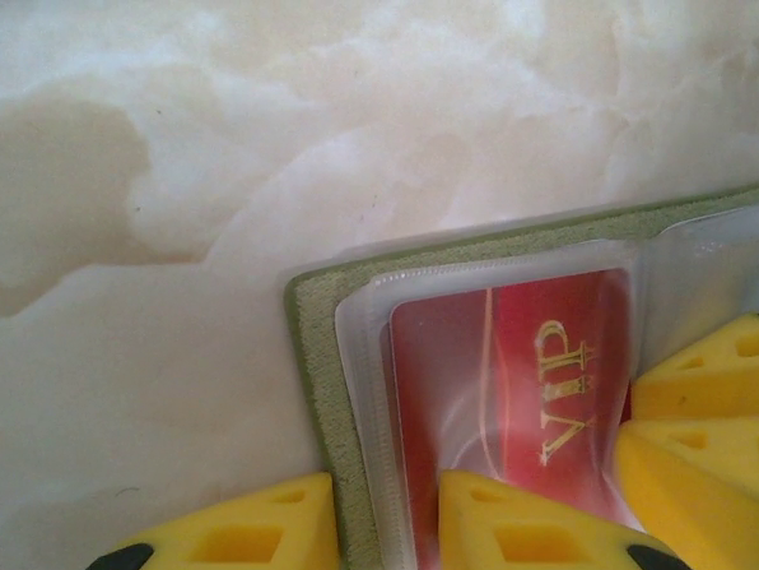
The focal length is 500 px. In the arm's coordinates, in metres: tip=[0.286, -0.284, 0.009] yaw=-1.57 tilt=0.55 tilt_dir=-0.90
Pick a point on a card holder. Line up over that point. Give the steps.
Card holder: at (310, 383)
Spot straight below the gripper: (388, 493)
Error right in the image: about -0.013 m
Error up in the image: about 0.022 m
Image right, in the arm's axes = (cos(yaw), sin(yaw)) = (cos(-1.57), sin(-1.57)) = (0.001, -1.000)
Image up, in the arm's axes = (-sin(yaw), cos(yaw)) = (1.000, 0.001)
Move = error right * image right + error up * image up = -0.013 * (0.001, -1.000) + 0.022 * (1.000, 0.001) = (0.022, 0.013) m
Goal = tip + move = (0.286, -0.284) + (0.022, 0.013) = (0.308, -0.271) m
Distance to move = sqrt(0.022^2 + 0.013^2) = 0.026 m
Lined up before moving (within 0.02 m)? 0.026 >= 0.02, so no
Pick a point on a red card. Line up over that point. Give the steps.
Red card: at (494, 370)
Spot straight below the gripper: (388, 493)
Error right in the image: about 0.023 m
Error up in the image: about 0.022 m
Image right, in the arm's axes = (cos(yaw), sin(yaw)) = (cos(-1.57), sin(-1.57)) = (0.001, -1.000)
Image up, in the arm's axes = (-sin(yaw), cos(yaw)) = (1.000, 0.001)
Move = error right * image right + error up * image up = 0.023 * (0.001, -1.000) + 0.022 * (1.000, 0.001) = (0.022, -0.023) m
Goal = tip + move = (0.286, -0.284) + (0.022, -0.023) = (0.308, -0.307) m
Distance to move = sqrt(0.022^2 + (-0.023)^2) = 0.032 m
Lined up before moving (within 0.02 m)? 0.032 >= 0.02, so no
